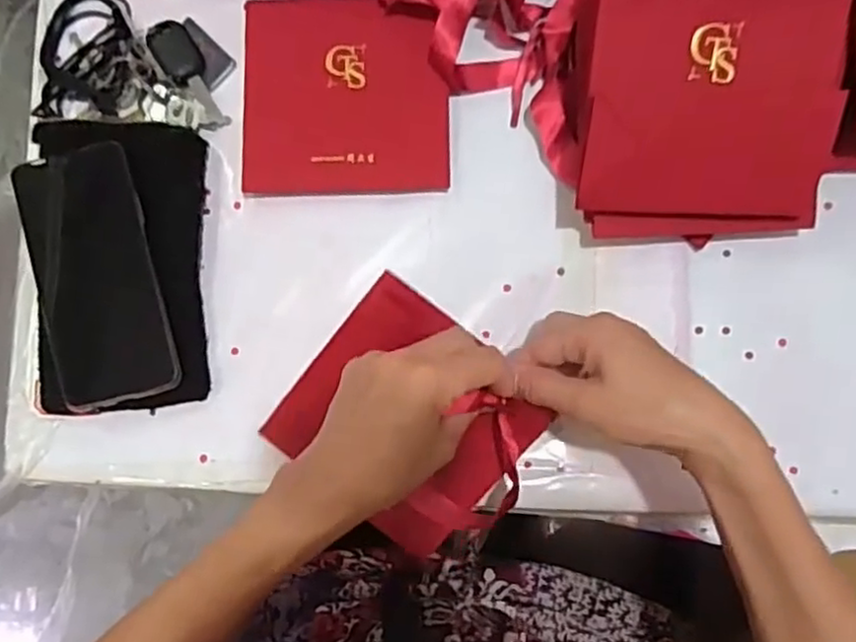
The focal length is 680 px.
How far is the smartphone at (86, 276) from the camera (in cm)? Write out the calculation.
Opposite edges: (62, 156), (122, 402)
Actual size across the view ≈ 16.7 cm
Size in the image = √((122 - 62)² + (402 - 156)²) = 253 px
Distance from the camera = focal length × actual size / size in the image = 680 × 16.7 / 253 = 44.9 cm
